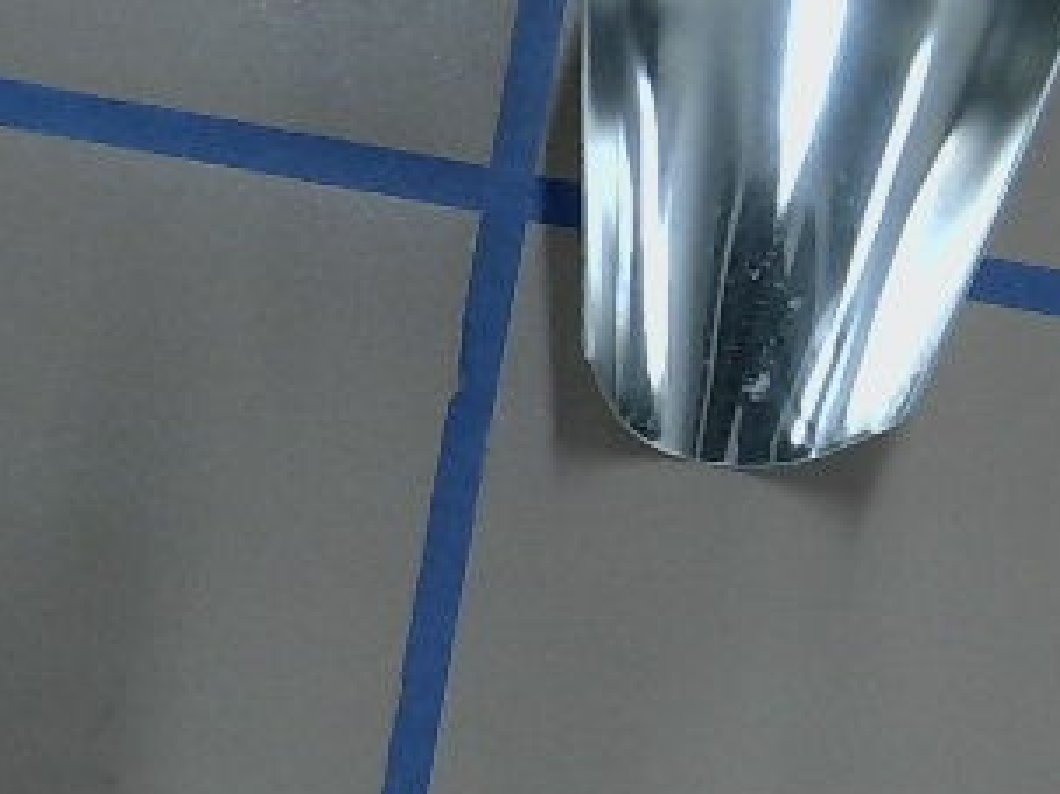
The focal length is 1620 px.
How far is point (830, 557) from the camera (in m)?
0.348
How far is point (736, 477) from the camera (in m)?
0.347
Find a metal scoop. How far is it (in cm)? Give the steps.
Pixel: (820, 120)
Edge pixels: (582, 136), (1033, 136)
Apparent span = 1033 - 582 = 451 px
Physical span ≈ 8.8 cm
Distance = focal length · physical span / apparent span = 1620 · 8.8 / 451 = 31.6 cm
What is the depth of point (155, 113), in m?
0.342
